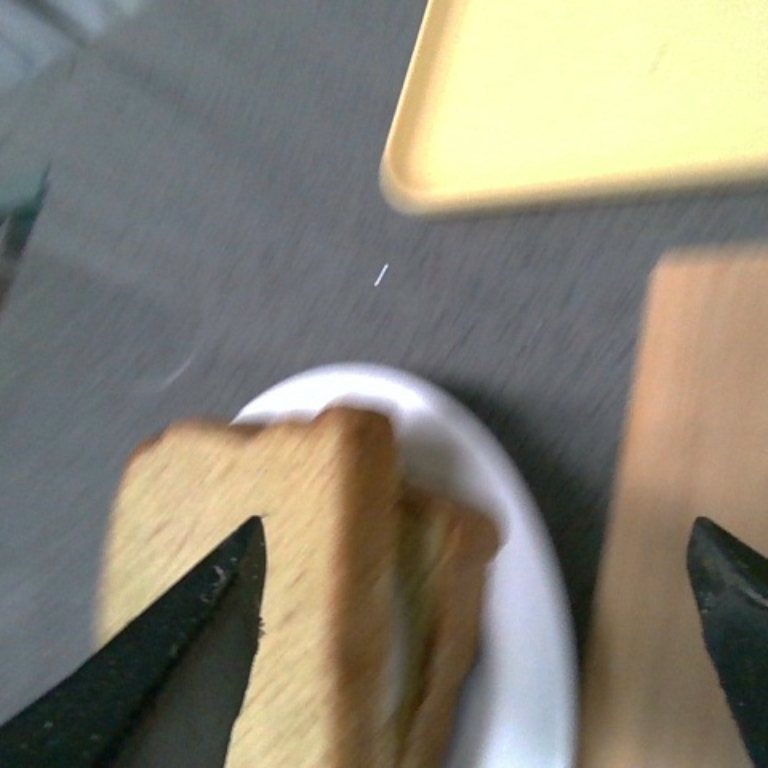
**Give the up/down error between the gripper's forward axis and the plate located at 530,591, measured in the wrist camera view.
1: up 6 centimetres
2: down 6 centimetres**
2

**Is the plate located at 530,591 beyond where the jaws end up after a 3 centimetres advance along their pointing direction?
1: Yes
2: No**
1

**Is the plate located at 530,591 right of the gripper or left of it?
1: right
2: left**
1

